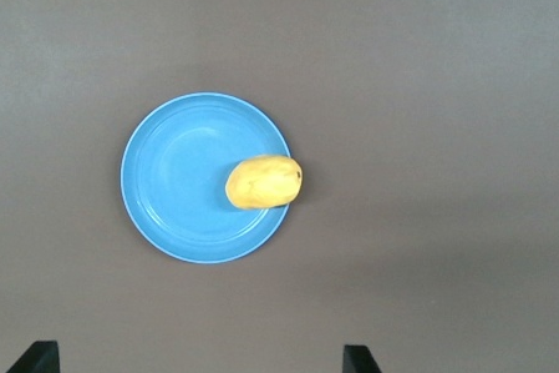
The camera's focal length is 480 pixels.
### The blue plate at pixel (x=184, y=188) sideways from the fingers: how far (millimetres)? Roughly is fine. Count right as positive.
-48

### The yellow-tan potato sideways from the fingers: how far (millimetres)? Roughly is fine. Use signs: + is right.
43

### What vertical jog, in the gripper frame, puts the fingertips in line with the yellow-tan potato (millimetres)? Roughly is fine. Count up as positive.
15

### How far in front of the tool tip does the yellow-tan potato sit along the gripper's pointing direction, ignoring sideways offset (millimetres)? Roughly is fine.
355

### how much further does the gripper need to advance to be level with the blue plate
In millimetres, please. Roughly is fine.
418

